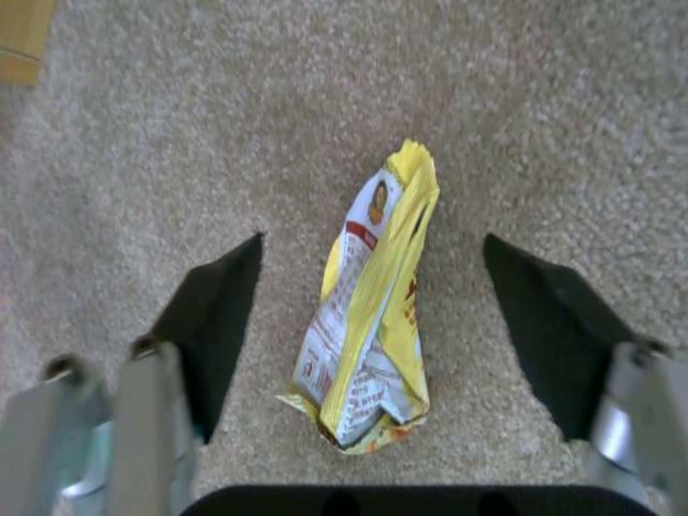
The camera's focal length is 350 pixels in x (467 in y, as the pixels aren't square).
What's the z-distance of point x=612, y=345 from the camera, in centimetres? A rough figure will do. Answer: 8
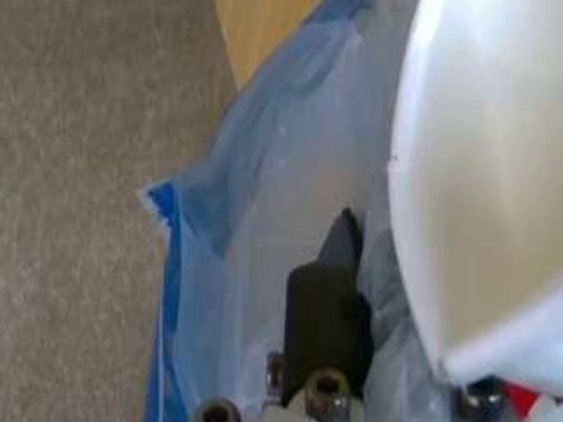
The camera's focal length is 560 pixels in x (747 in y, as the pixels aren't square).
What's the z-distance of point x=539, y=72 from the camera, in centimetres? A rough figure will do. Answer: 12
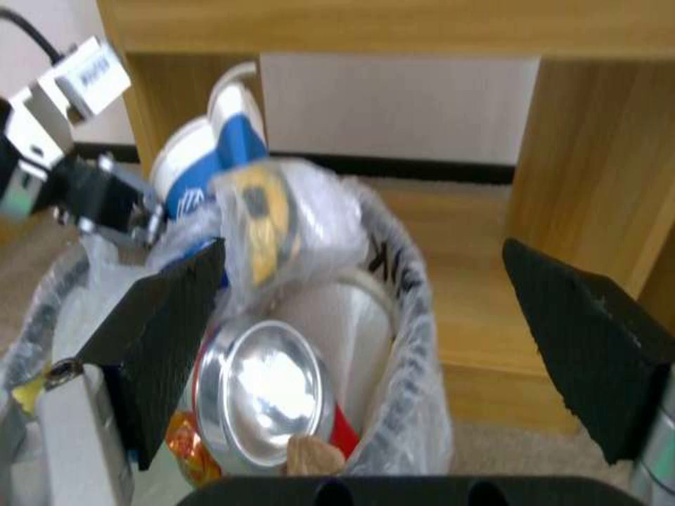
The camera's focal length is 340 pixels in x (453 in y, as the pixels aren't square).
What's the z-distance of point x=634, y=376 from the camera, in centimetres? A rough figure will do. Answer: 7
